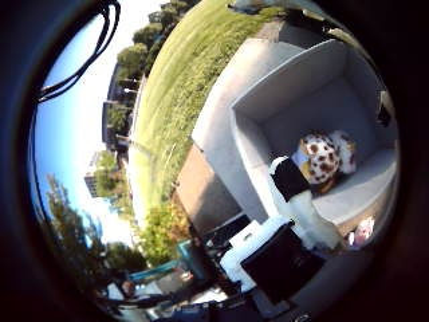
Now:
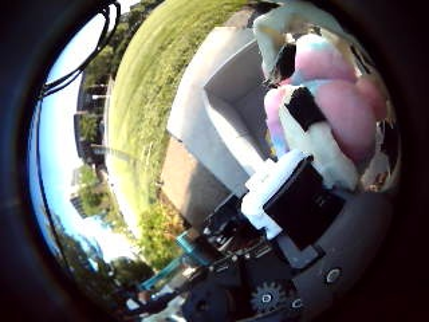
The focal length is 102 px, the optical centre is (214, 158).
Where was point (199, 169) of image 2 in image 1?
[215, 180]
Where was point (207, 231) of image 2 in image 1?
[209, 243]
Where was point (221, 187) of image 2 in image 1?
[234, 203]
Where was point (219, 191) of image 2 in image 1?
[231, 205]
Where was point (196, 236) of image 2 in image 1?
[197, 245]
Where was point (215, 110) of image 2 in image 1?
[240, 132]
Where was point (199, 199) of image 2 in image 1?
[210, 208]
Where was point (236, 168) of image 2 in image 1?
[251, 191]
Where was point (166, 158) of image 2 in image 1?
[186, 162]
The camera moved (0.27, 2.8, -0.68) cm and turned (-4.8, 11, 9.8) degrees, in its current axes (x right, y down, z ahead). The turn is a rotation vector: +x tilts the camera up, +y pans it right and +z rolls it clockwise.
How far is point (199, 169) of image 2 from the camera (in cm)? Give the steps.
In image 1: (215, 180)
Lens distortion: small
With the camera's turn undone = (215, 180) rotated by (4.8, -11, -9.8) degrees = (198, 173)
Disparity in y = 173 - 169 = 4 px, too small to triangulate
Estimated depth ≈ 121.0 cm
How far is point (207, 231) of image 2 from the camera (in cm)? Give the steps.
In image 1: (209, 243)
Lens distortion: too large to triangulate
Estimated depth ≈ 55.2 cm
